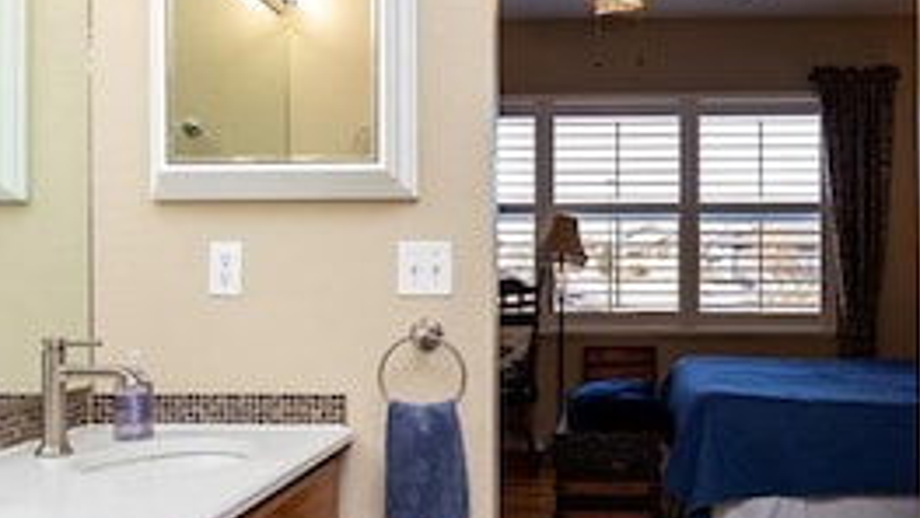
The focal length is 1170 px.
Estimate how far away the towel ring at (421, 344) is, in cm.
242.4
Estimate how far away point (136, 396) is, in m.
2.320
